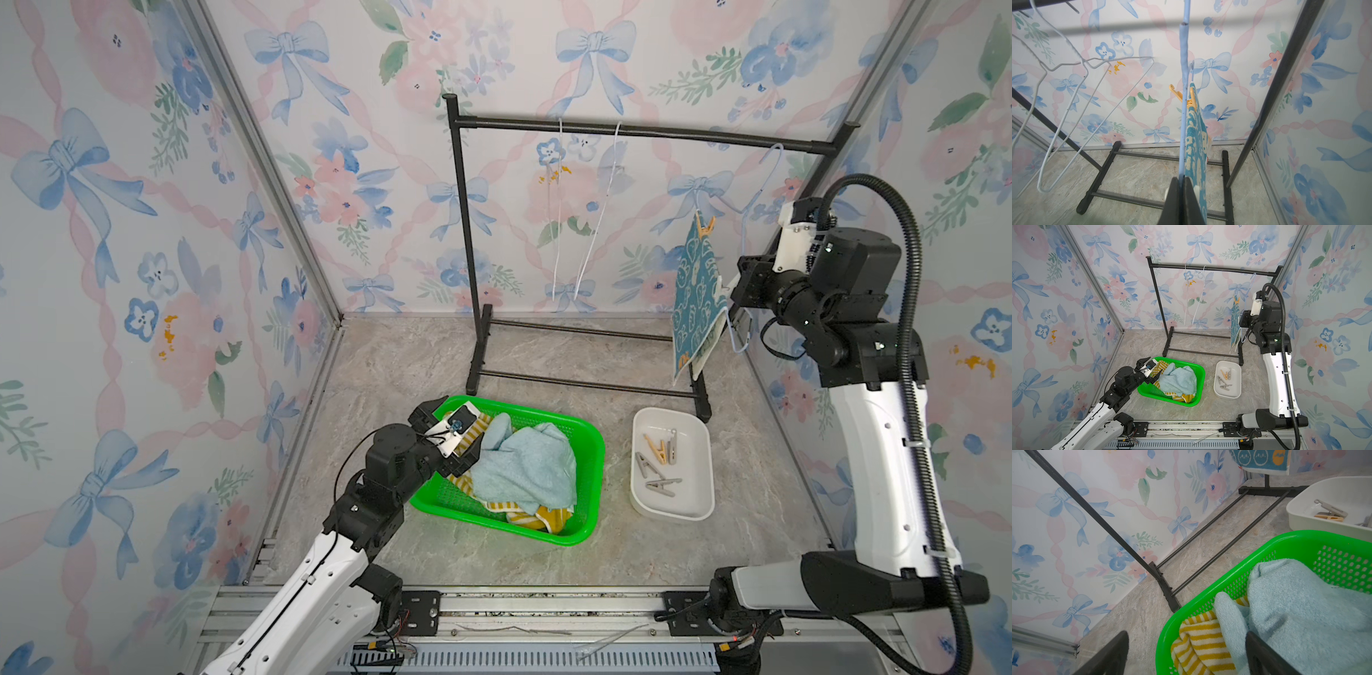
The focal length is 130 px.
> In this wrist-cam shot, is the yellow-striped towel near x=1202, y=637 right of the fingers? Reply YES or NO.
YES
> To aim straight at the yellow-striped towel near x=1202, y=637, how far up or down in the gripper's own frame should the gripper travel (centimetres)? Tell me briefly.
Estimate: 12.8 centimetres down.
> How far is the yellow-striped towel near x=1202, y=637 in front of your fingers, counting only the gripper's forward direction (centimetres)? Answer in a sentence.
That'd be 8.8 centimetres.
